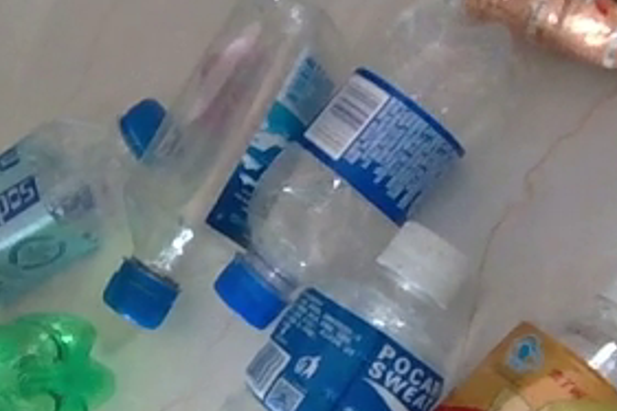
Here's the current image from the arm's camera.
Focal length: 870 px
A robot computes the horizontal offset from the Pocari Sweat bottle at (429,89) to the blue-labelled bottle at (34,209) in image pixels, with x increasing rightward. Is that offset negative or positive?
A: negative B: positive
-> A
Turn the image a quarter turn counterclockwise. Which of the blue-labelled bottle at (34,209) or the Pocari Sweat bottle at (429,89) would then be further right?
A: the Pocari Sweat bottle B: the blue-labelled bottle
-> B
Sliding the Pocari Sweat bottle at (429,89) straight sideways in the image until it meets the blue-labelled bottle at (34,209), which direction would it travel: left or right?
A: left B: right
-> A
